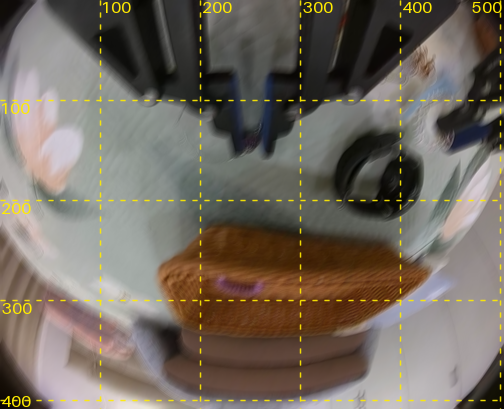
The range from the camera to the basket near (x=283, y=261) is 12.8 cm.
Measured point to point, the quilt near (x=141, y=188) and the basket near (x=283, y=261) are 12.9 cm apart.
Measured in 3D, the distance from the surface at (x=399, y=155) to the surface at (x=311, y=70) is 11.7 cm.
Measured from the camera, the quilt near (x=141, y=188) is 14.6 cm away.
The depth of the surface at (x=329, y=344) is 43.6 cm.
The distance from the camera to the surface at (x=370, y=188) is 14.7 cm.
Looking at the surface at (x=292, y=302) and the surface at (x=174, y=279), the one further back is the surface at (x=292, y=302).
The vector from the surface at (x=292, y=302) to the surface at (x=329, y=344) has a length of 38.7 cm.
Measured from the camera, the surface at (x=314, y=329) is 24.0 cm away.
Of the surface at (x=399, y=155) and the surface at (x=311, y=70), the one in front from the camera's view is the surface at (x=311, y=70).
